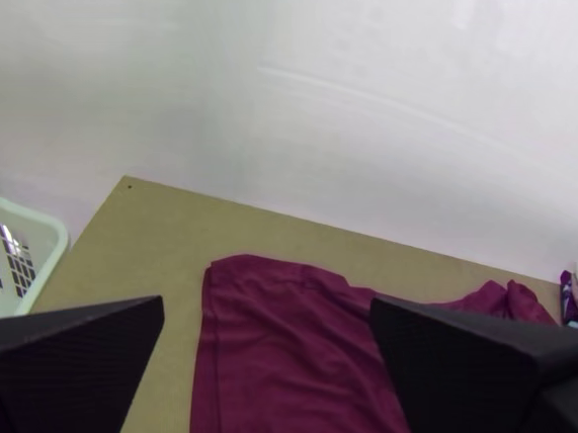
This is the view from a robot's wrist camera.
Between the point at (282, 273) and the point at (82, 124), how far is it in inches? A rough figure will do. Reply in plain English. A straight line from the point at (82, 124) to the point at (282, 273) would be 17 inches long.
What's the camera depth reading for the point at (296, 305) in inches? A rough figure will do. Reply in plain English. In this image, the depth of the point at (296, 305) is roughly 17 inches.
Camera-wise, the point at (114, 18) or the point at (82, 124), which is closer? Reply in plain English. Comparing how far the point at (114, 18) and the point at (82, 124) are from the camera, the nearer is the point at (114, 18).
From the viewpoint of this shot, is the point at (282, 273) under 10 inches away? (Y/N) N
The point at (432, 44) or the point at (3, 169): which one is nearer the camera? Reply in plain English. The nearer to the camera, of the point at (432, 44) and the point at (3, 169), is the point at (432, 44).
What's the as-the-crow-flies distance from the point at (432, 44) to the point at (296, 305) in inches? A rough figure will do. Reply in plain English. The vector from the point at (432, 44) to the point at (296, 305) has a length of 16 inches.
